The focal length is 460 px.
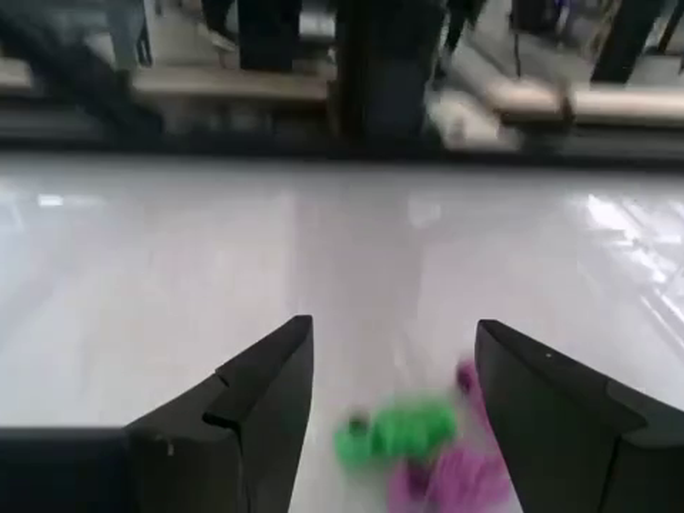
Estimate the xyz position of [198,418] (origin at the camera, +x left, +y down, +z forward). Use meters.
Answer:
(0.019, 0.021, 0.061)

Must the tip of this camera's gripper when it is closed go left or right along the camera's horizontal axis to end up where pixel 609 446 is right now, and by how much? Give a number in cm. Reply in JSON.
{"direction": "right", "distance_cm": 2.2}

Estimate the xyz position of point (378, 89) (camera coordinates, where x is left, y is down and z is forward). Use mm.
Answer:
(-22, -103, 285)

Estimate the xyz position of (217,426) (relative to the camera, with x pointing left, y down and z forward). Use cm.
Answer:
(1.6, 2.2, 5.9)

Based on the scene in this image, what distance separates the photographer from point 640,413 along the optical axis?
6.2 centimetres

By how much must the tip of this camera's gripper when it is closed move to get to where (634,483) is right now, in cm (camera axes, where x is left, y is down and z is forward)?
(-2.2, 0.8, -5.5)

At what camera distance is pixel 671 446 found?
1.93 inches

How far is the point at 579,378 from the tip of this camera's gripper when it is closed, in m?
0.044

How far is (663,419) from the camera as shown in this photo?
60 millimetres

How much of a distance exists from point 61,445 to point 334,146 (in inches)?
11.42

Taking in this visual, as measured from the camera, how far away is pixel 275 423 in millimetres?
73

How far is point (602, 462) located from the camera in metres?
0.060

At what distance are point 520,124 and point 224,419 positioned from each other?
0.353 meters

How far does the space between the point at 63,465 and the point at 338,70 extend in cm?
28.6

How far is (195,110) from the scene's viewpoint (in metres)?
0.306

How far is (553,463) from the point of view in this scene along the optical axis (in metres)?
0.072

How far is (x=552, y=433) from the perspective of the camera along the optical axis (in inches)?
2.83

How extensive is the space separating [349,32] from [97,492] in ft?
0.896

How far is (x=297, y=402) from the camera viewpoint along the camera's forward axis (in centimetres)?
8.8

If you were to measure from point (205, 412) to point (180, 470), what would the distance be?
0.020m

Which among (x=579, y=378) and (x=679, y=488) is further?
(x=579, y=378)
